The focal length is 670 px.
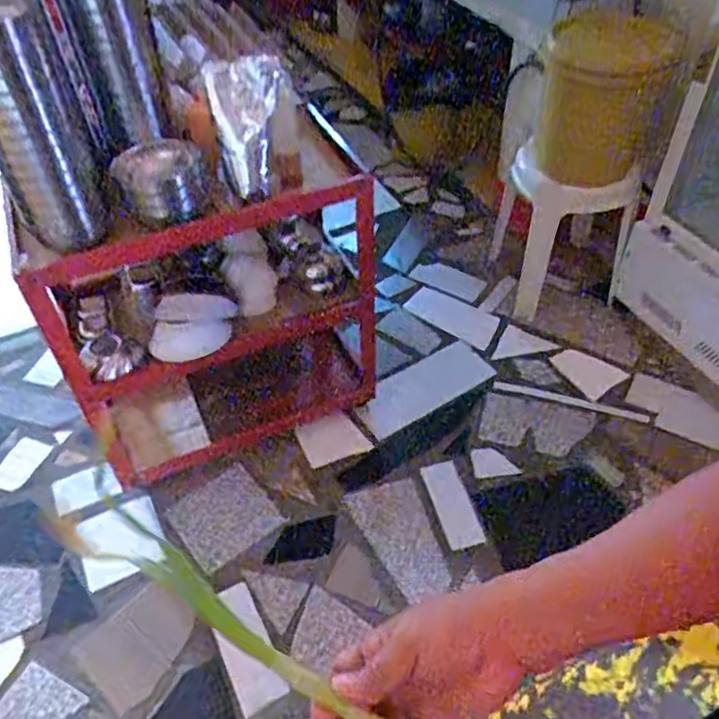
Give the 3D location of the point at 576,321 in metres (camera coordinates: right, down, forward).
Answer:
(0.605, -0.107, 1.855)

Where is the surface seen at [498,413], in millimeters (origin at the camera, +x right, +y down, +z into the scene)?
(353, 137, 1695)

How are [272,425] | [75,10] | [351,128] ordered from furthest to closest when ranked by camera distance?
[351,128]
[272,425]
[75,10]

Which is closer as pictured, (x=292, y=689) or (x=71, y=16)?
(x=71, y=16)

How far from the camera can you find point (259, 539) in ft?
5.266

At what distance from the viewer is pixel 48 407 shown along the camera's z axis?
181.5cm

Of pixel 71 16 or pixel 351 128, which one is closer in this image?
pixel 71 16

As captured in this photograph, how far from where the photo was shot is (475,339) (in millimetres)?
2181

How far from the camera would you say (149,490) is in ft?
5.022

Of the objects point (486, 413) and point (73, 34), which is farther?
point (486, 413)

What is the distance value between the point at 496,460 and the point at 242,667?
0.763 m

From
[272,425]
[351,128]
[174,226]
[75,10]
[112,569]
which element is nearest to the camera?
[75,10]

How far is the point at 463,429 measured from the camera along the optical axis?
1664mm

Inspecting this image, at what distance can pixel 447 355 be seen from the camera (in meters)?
1.913

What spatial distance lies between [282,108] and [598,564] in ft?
3.448

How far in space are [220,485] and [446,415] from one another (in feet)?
1.918

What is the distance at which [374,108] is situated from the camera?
2.552m

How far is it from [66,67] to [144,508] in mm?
925

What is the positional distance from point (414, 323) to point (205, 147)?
3.050ft

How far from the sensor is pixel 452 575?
1.444 meters

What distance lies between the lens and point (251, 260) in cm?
148.9

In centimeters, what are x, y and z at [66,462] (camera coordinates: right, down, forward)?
(-77.0, 27.0, 175.0)

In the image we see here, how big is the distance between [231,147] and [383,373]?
2.489 feet
